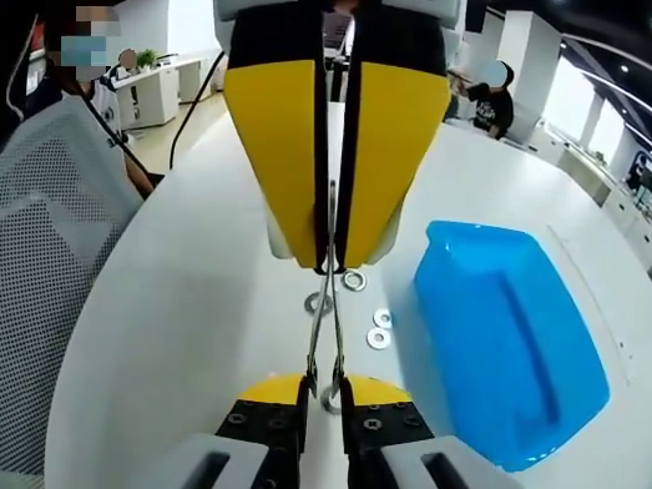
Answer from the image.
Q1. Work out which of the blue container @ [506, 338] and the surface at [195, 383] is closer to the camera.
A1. the surface at [195, 383]

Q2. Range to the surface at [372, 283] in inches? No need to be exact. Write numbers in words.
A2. eight inches

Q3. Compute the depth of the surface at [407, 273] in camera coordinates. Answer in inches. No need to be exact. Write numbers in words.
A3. eight inches

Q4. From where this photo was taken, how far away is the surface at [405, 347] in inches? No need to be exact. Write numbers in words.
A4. six inches

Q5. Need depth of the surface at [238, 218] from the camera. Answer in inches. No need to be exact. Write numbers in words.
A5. nine inches

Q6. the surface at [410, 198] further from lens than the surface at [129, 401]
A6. yep

